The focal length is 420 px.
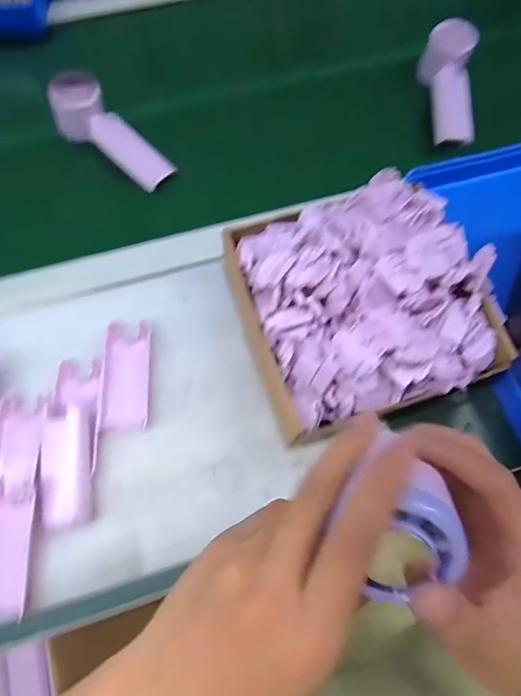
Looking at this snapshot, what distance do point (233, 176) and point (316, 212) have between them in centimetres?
49.6

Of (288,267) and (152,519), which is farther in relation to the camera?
(152,519)

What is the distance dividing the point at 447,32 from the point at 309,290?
41.6cm

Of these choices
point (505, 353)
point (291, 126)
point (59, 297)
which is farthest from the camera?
point (291, 126)

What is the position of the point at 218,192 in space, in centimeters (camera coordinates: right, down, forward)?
(-8.5, -31.3, 85.0)

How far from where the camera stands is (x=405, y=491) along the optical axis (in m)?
0.169

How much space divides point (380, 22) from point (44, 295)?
2.319 ft

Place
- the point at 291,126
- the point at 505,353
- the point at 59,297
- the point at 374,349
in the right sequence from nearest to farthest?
the point at 374,349
the point at 505,353
the point at 59,297
the point at 291,126

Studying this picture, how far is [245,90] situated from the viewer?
0.757 metres

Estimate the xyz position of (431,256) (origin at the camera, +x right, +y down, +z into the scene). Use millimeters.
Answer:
(141, -75, 346)

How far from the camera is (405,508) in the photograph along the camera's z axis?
166 millimetres

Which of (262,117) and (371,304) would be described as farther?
(262,117)

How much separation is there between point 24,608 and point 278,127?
29.88 inches

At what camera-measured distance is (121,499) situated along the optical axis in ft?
1.207

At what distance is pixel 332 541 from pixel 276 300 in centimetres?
20.3

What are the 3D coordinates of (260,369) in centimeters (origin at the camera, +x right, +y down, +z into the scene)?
(0.0, 2.1, 39.8)

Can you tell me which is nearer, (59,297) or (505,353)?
(505,353)

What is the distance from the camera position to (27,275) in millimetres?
455

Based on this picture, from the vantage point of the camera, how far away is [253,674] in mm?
154

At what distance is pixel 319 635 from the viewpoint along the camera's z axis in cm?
15.4

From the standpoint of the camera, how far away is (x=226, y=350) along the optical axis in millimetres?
407

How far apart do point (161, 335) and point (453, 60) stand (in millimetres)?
474

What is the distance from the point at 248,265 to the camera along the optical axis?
1.164ft
